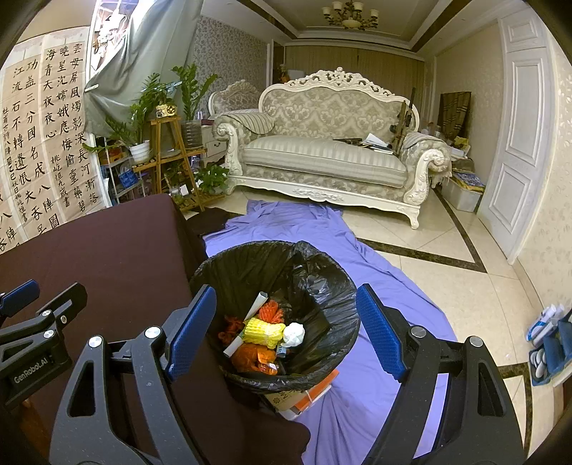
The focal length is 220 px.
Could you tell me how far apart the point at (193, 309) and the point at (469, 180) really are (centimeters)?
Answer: Close to 265.9 centimeters.
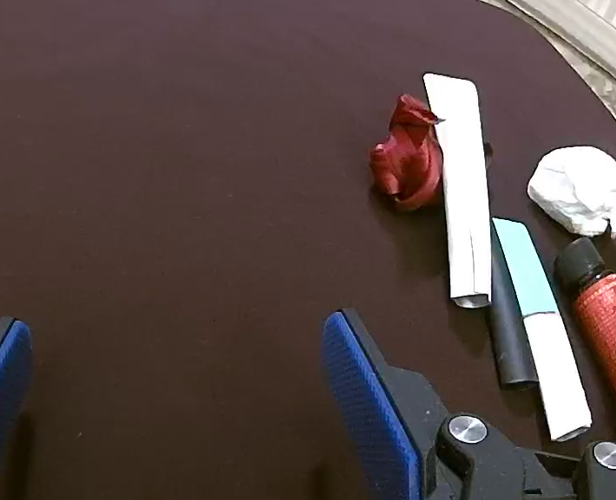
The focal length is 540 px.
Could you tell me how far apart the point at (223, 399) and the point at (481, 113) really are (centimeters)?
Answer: Close to 20.8 centimeters.
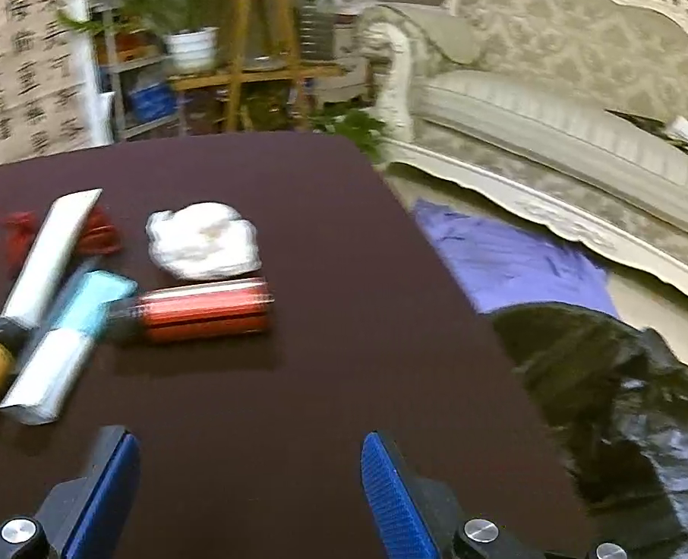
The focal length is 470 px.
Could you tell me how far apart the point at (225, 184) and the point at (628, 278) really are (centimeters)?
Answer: Close to 159.1 centimeters.
